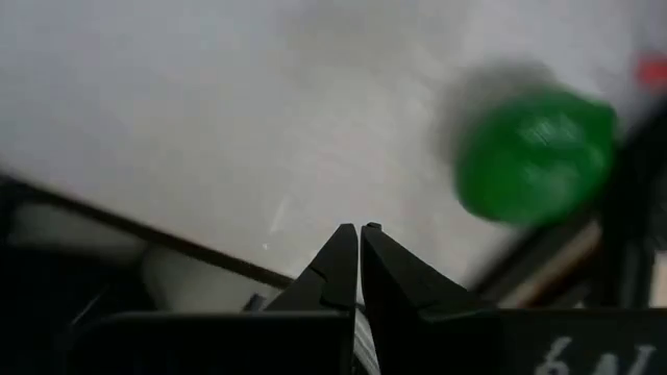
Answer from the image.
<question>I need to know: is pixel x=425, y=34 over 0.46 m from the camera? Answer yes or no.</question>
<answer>No</answer>
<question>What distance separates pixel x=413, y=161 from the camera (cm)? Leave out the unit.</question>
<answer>23.9</answer>
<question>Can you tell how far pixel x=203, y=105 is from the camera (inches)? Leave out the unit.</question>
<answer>9.6</answer>
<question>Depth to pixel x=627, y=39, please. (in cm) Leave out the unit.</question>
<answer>17.9</answer>
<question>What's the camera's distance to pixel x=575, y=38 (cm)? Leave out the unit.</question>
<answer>18.3</answer>
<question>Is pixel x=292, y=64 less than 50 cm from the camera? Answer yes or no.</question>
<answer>Yes</answer>
